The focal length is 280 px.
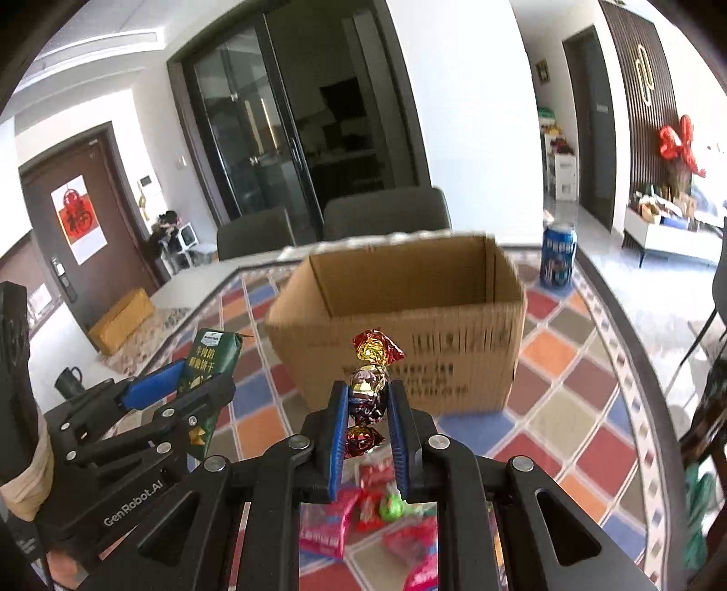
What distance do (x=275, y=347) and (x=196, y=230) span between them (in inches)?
86.45

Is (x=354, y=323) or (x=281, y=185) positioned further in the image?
(x=281, y=185)

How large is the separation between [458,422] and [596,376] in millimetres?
197

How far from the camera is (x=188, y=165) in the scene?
1.542 metres

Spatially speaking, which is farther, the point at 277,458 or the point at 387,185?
the point at 387,185

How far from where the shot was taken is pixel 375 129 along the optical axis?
1.397 meters

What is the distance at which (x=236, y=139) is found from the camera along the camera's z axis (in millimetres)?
1486

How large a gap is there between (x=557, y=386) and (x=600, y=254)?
87.65 inches

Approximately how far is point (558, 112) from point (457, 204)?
9.732ft

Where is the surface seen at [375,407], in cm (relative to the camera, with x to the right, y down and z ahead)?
(0.3, 3.9, 11.1)

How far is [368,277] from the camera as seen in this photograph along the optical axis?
1.173 feet

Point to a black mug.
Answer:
(68,379)

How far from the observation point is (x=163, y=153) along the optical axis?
58.77 inches

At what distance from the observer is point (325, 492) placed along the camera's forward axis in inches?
2.43

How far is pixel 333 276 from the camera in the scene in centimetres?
36.5

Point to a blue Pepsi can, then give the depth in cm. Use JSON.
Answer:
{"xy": [558, 254], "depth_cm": 37.3}

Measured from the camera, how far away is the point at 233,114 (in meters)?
1.363

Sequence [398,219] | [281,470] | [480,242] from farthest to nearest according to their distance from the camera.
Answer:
[398,219] → [480,242] → [281,470]

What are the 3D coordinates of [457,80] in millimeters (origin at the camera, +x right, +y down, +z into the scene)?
(420, -1079, 915)
